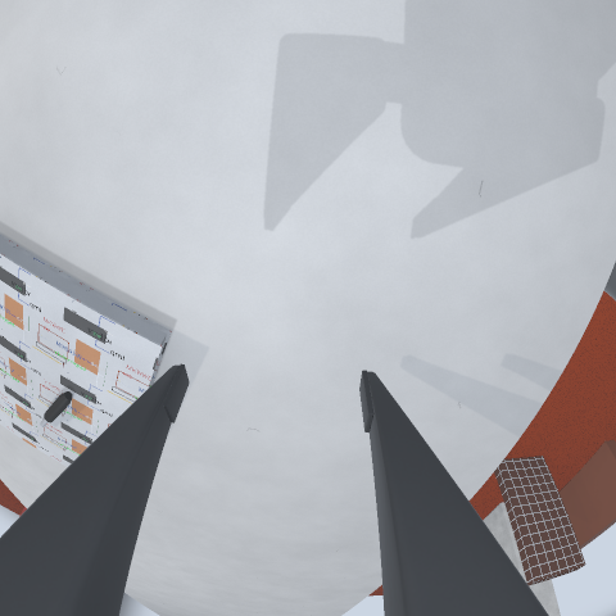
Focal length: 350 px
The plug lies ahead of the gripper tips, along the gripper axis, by 0.03 m.
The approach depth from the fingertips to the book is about 0.04 m.
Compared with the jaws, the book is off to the left.
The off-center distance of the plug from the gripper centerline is 0.13 m left.
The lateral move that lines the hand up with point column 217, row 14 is 0.02 m left.
